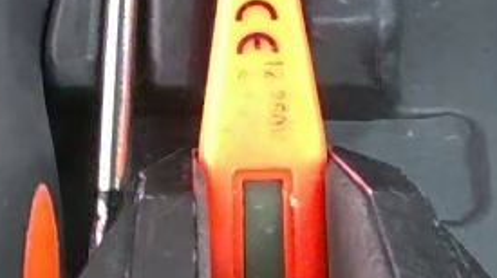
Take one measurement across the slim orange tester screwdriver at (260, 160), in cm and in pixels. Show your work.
Real span ≈ 1.6 cm
Edge pixels: (199, 161), (326, 159)
Span in the image = √((326 - 199)² + (161 - 159)²) = 127 px
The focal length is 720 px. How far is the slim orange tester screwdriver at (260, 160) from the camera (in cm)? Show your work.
Depth = focal length · real span / span in the image = 720 · 1.6 / 127 = 9.1 cm
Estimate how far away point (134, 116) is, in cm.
11.3
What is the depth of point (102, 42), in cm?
11.1
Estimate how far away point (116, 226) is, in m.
0.080
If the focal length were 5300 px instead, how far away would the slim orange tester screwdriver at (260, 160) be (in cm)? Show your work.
Depth = focal length · real span / span in the image = 5300 · 1.6 / 127 = 66.8 cm
